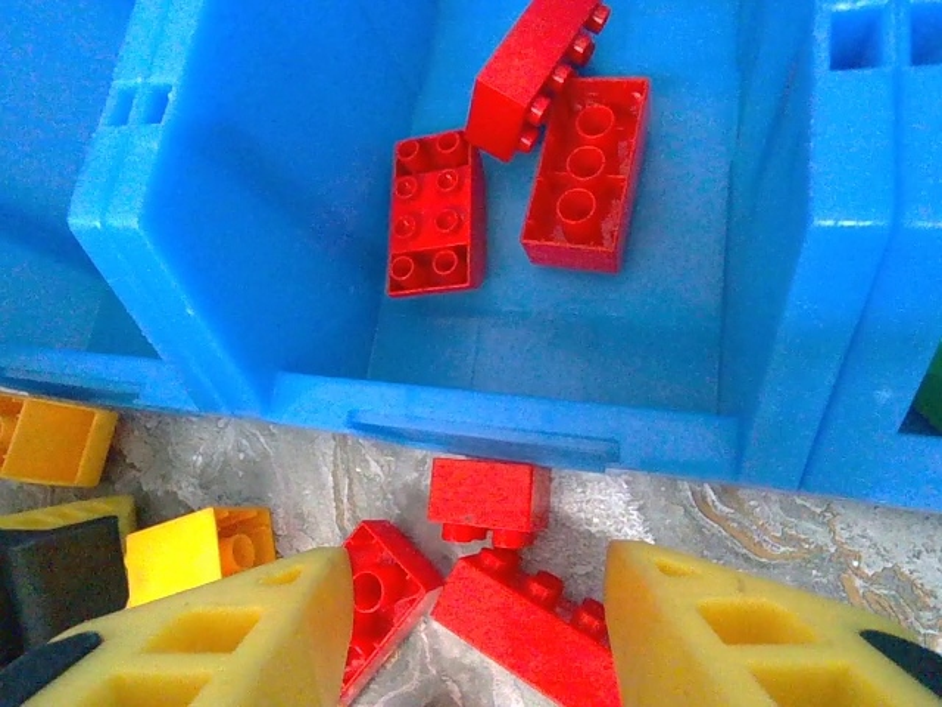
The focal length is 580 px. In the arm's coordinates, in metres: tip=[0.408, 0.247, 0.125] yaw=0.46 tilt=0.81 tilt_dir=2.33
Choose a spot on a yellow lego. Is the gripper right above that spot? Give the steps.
Yellow lego: pixel (192, 551)
Where the gripper would land: (574, 557)
Error right in the image: about -0.127 m
Error up in the image: about 0.004 m
Image right, in the arm's axes = (cos(yaw), sin(yaw)) = (cos(0.46), sin(0.46)) = (0.896, 0.444)
Image up, in the arm's axes = (-sin(yaw), cos(yaw)) = (-0.444, 0.896)
Move = error right * image right + error up * image up = -0.127 * (0.896, 0.444) + 0.004 * (-0.444, 0.896) = (-0.116, -0.053) m
Target = tip + move = (0.408, 0.247) + (-0.116, -0.053) = (0.292, 0.194) m
Length of the move = sqrt((-0.116)^2 + (-0.053)^2) = 0.128 m
Lined up (within 0.02 m)? 0.128 >= 0.02, so no
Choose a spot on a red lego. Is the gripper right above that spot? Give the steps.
Red lego: pixel (548, 43)
Where the gripper would land: (574, 557)
Error right in the image: about 0.011 m (measured in the arm's xy plane; from this camera angle, the point appears left of the landing spot)
Error up in the image: about 0.161 m
Image right, in the arm's axes = (cos(yaw), sin(yaw)) = (cos(0.46), sin(0.46)) = (0.896, 0.444)
Image up, in the arm's axes = (-sin(yaw), cos(yaw)) = (-0.444, 0.896)
Move = error right * image right + error up * image up = 0.011 * (0.896, 0.444) + 0.161 * (-0.444, 0.896) = (-0.062, 0.149) m
Target = tip + move = (0.408, 0.247) + (-0.062, 0.149) = (0.346, 0.396) m
Length of the move = sqrt((-0.062)^2 + 0.149^2) = 0.161 m
Lined up (within 0.02 m)? 0.161 >= 0.02, so no
